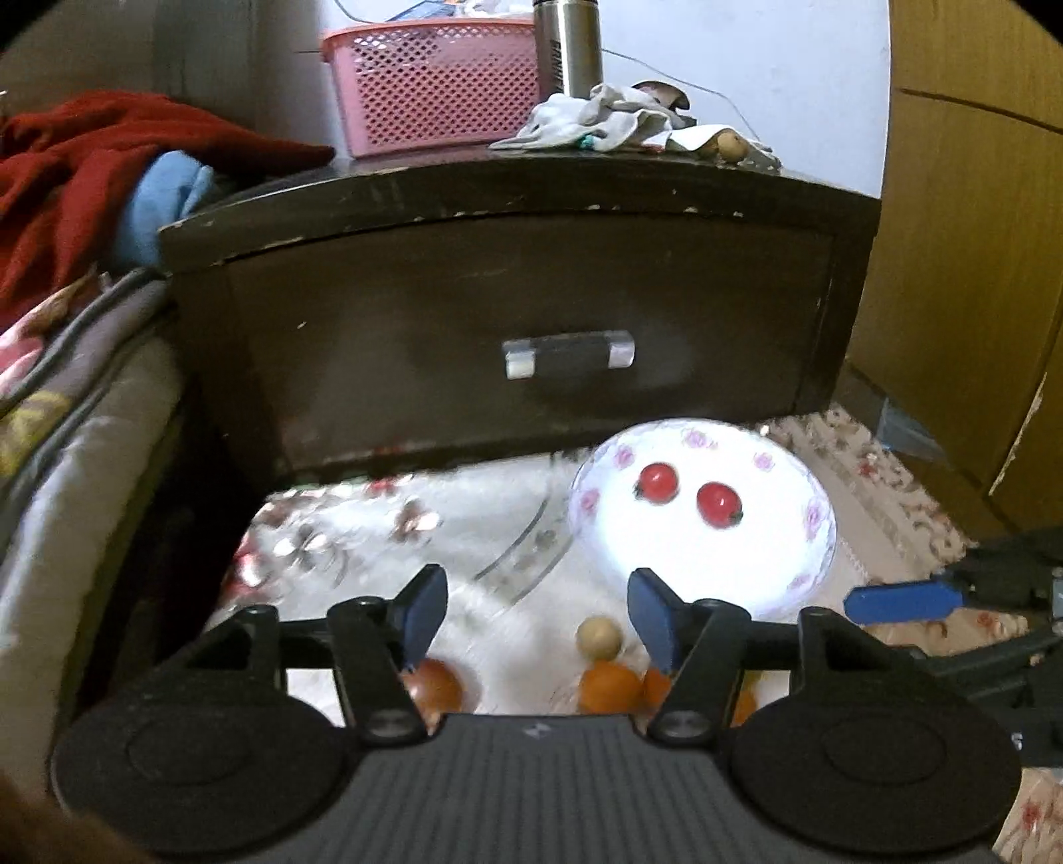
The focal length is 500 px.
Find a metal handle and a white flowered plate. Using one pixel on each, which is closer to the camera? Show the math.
Metal handle: pixel (563, 355), depth ≈ 33.0 cm
White flowered plate: pixel (769, 562), depth ≈ 29.9 cm
Depths: 29.9 < 33.0
Answer: white flowered plate
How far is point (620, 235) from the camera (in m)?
0.299
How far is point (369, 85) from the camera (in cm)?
35.4
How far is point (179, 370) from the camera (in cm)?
30.5
